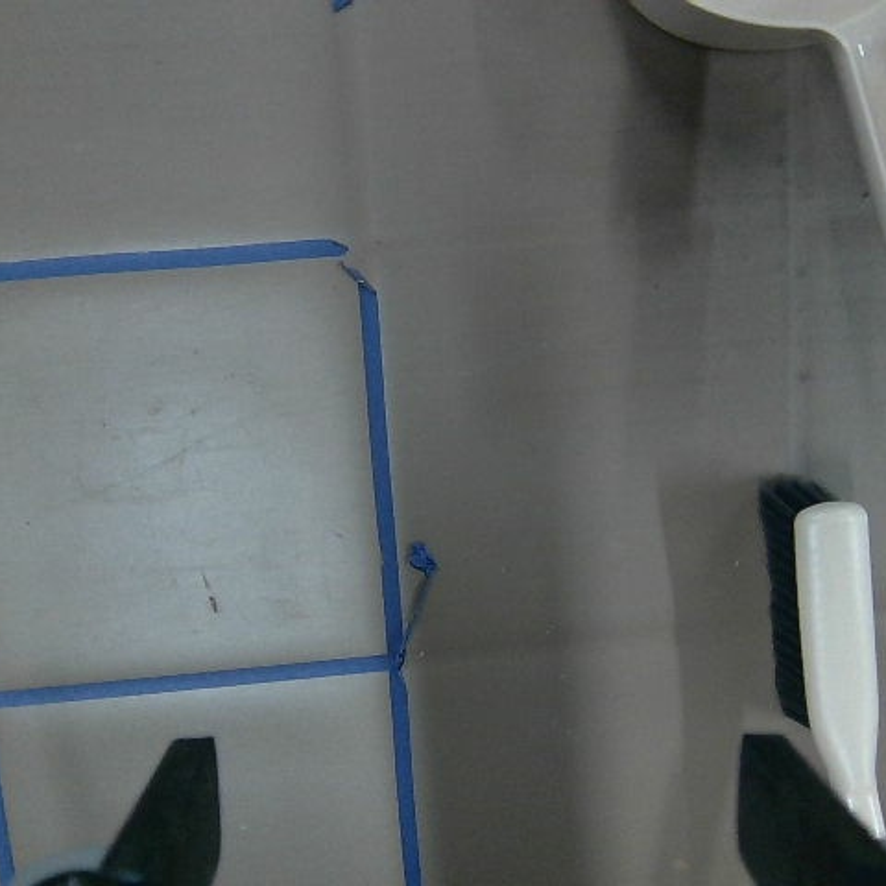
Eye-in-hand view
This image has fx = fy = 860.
**Project the fingertip-to-brush located at (816,534) vector onto the approach axis: how long is it?**
28.5 centimeters more.

**Gripper needs to go left or right to reach the brush located at (816,534)?**
Confirmed: right.

